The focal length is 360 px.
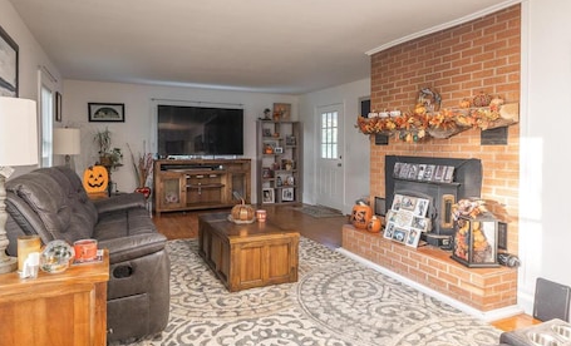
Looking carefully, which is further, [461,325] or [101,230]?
[101,230]

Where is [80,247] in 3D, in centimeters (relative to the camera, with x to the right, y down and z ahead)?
(-89, 32, 154)

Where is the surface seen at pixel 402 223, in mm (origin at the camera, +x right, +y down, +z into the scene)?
(1053, 463, 3354)

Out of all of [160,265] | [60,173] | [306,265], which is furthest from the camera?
[306,265]

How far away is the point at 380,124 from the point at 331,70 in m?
1.68

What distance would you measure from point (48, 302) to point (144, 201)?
2.69 metres

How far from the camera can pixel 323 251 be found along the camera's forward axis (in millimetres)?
3944

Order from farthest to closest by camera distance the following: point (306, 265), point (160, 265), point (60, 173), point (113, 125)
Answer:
point (113, 125) → point (306, 265) → point (60, 173) → point (160, 265)

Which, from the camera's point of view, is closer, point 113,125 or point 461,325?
point 461,325

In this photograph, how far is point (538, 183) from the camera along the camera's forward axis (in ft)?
8.60

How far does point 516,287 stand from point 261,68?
3744mm

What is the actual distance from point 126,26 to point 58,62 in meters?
1.94

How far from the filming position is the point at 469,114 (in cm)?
295

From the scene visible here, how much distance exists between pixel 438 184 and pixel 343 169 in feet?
10.1

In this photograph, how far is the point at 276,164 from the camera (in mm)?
7191

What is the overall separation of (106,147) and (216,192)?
1993mm

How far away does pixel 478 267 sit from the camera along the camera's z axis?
8.74ft

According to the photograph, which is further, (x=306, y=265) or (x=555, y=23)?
(x=306, y=265)

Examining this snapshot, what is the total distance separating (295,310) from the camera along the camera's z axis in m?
2.52

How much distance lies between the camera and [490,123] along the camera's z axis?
2805 millimetres

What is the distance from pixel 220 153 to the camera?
6.69m

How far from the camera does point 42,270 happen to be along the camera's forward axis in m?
1.40

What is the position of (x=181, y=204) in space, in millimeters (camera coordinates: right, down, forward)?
(-1791, 549, 6158)
